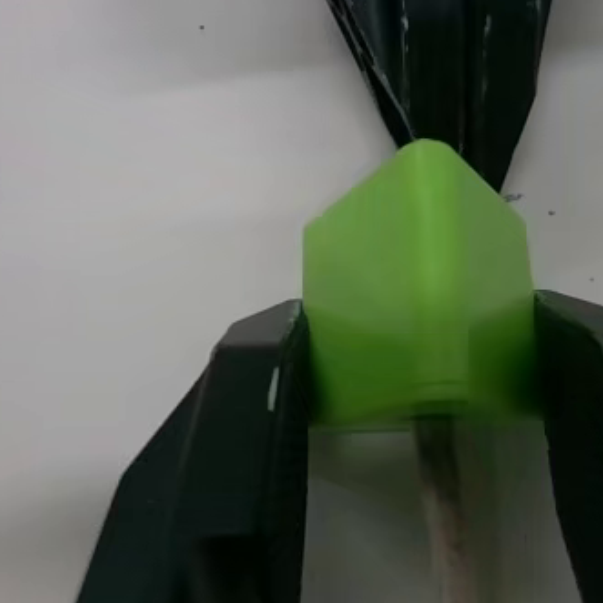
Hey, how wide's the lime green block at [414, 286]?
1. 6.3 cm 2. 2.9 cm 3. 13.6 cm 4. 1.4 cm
2
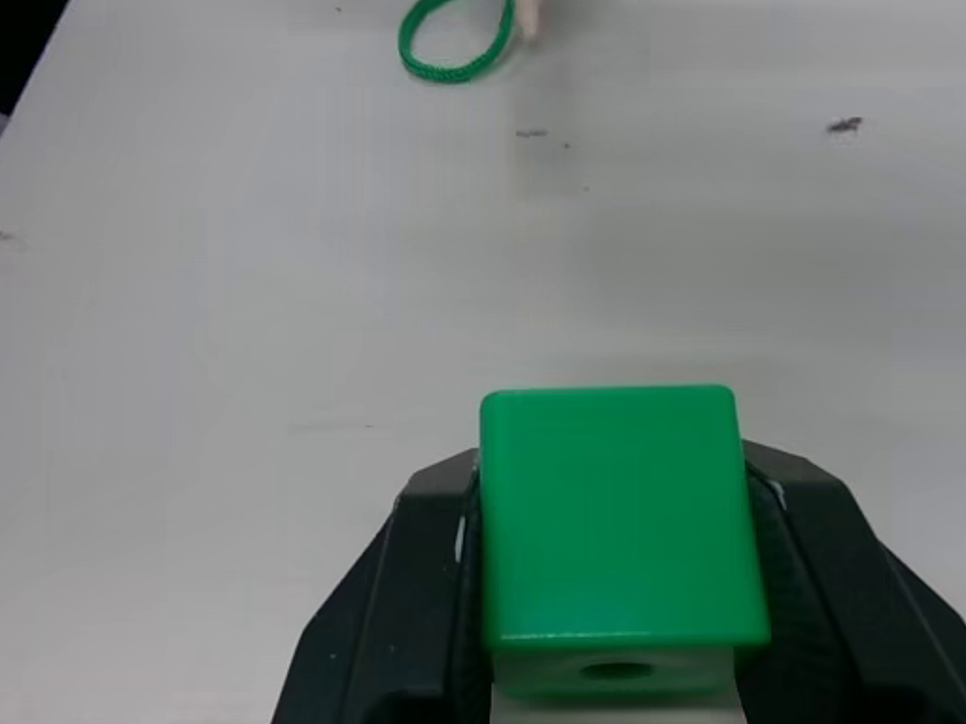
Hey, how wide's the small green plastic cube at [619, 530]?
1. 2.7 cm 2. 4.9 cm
1
